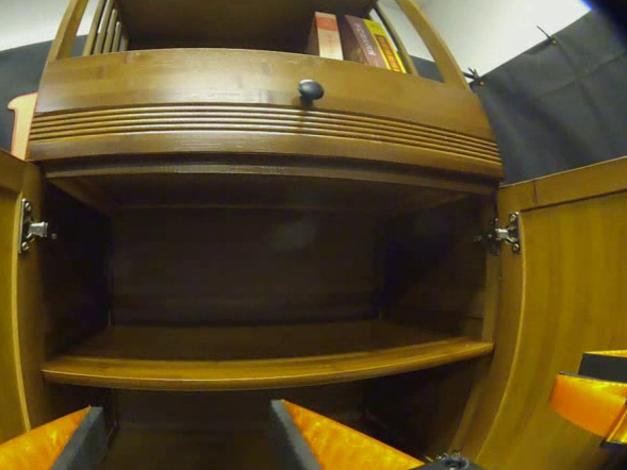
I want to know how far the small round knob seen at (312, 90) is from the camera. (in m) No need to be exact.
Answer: 0.32 m
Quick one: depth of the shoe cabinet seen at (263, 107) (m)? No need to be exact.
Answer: 0.32 m
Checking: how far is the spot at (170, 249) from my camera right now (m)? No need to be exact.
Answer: 0.57 m
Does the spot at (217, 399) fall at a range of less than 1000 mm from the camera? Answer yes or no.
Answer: yes
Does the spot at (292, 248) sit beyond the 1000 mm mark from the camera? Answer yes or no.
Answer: no
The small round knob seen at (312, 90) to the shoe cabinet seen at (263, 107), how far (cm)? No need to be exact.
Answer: 6 cm
